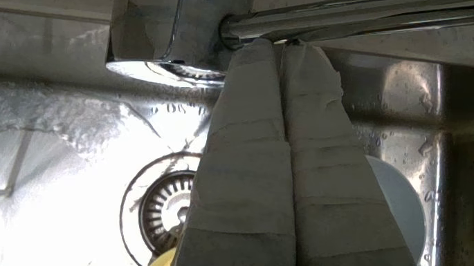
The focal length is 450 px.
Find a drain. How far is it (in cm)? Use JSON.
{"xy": [161, 211], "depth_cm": 39.2}
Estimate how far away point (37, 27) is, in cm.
22.6
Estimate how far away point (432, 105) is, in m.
0.32
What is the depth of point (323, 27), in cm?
12.6
